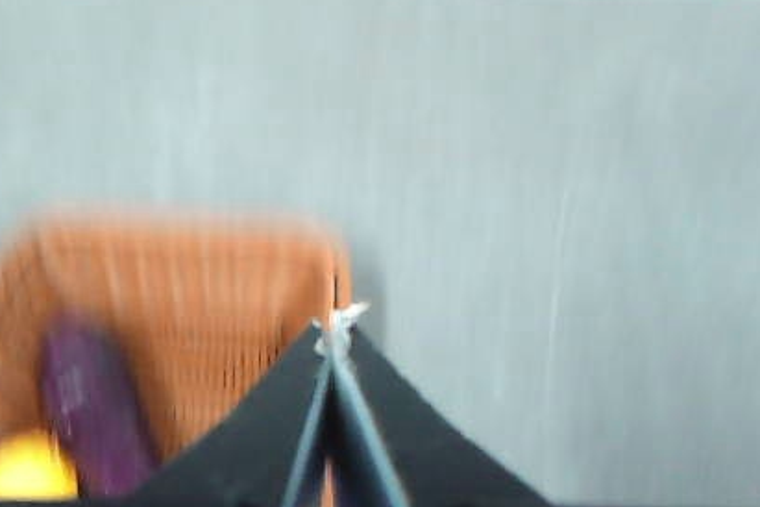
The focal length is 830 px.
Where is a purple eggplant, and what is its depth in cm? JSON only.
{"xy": [91, 400], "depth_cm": 40.7}
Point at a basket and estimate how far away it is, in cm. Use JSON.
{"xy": [202, 302], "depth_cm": 48.6}
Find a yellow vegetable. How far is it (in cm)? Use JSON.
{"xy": [24, 469], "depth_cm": 37.9}
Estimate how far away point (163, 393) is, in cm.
45.9
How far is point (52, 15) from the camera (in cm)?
68.9
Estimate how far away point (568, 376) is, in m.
0.475
